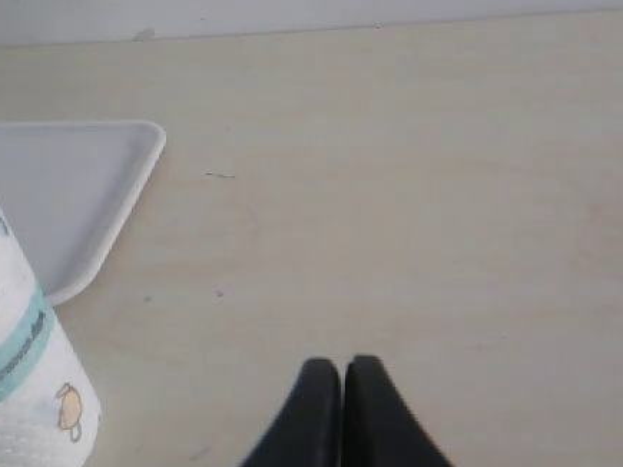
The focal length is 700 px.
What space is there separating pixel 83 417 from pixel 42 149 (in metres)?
0.27

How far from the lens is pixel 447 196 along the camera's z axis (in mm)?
421

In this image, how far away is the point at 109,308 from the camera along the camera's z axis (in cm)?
38.1

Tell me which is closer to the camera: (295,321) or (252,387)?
(252,387)

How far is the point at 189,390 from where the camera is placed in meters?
0.33

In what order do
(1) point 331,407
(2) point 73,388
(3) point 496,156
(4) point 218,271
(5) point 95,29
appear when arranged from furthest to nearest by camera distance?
(5) point 95,29 → (3) point 496,156 → (4) point 218,271 → (2) point 73,388 → (1) point 331,407

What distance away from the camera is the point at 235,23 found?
0.66 m

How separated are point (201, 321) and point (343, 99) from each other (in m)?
0.24

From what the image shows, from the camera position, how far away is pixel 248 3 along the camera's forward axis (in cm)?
64.4

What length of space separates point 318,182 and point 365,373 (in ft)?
1.12

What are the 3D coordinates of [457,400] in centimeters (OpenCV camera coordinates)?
(6.3, 7.2, 30.5)

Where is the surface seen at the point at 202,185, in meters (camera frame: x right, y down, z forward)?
(-0.071, -0.031, 0.463)

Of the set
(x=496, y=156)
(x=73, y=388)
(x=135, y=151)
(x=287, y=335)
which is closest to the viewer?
(x=73, y=388)

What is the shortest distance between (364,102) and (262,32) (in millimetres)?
179

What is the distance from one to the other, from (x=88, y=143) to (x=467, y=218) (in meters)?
0.28

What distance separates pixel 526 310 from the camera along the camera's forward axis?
1.119 ft

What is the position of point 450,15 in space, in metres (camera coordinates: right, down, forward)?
(0.125, -0.197, 0.628)

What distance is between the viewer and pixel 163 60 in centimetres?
63.3

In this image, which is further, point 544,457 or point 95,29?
point 95,29

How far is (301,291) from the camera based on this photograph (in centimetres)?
37.2

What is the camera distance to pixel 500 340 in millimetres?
328

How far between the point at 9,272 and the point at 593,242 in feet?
0.93

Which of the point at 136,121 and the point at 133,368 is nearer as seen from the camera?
the point at 133,368
